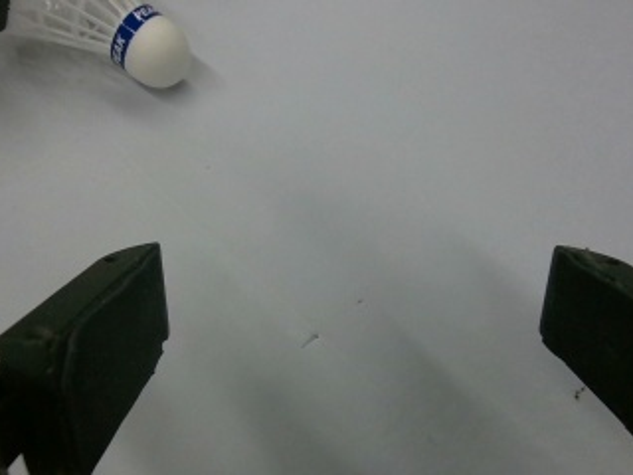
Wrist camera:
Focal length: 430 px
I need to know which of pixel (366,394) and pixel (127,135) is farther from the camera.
pixel (127,135)

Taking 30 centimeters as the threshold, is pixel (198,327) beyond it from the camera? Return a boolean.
False

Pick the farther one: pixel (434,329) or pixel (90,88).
pixel (90,88)

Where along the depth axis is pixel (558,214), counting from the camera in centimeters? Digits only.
14.9

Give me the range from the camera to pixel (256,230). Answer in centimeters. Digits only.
14.6

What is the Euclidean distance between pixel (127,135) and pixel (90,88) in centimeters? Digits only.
3.3

